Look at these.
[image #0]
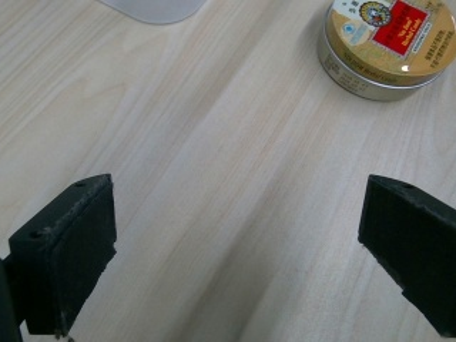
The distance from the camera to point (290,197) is 16 cm.
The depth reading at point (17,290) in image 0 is 6 cm.
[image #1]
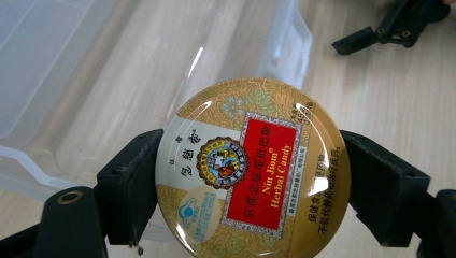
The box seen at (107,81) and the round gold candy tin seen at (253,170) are 24 cm apart.
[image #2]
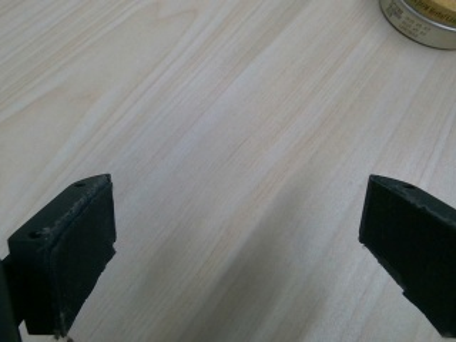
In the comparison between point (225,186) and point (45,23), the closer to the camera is point (225,186).
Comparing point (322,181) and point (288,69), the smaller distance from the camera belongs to point (322,181).
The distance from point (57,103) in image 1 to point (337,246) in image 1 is 32 cm.
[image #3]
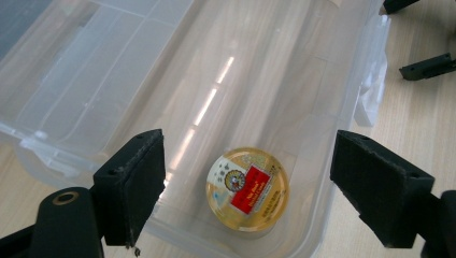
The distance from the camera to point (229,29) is 29 cm.
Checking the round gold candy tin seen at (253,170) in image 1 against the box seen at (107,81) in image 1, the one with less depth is the round gold candy tin.
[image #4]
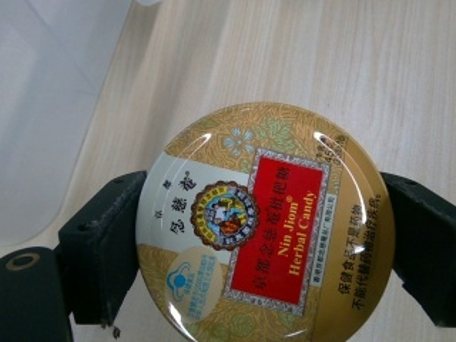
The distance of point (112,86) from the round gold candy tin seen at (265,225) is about 15 cm.
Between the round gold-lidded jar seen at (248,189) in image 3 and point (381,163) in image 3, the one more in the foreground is point (381,163) in image 3.
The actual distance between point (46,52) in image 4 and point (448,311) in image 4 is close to 23 cm.
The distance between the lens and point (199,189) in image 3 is 23 cm.
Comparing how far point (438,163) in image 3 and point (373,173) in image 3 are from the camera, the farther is point (438,163) in image 3.
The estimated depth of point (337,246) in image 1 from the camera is 21 cm.
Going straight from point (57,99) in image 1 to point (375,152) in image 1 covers 30 cm.
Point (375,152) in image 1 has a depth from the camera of 8 cm.
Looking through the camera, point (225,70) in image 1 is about 27 cm away.
